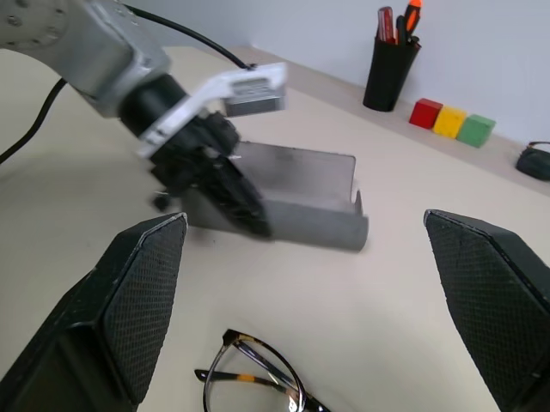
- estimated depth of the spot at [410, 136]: 22.0 inches.
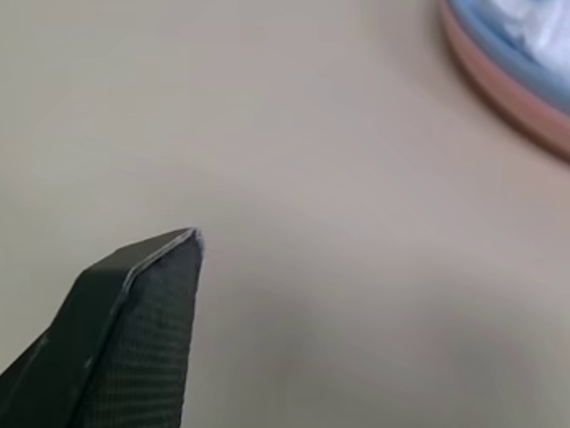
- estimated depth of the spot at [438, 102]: 9.8 inches.
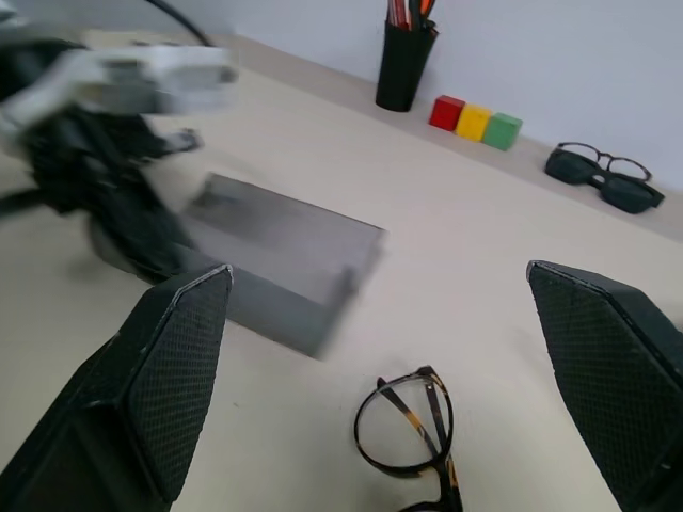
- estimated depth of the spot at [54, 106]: 7.5 inches.
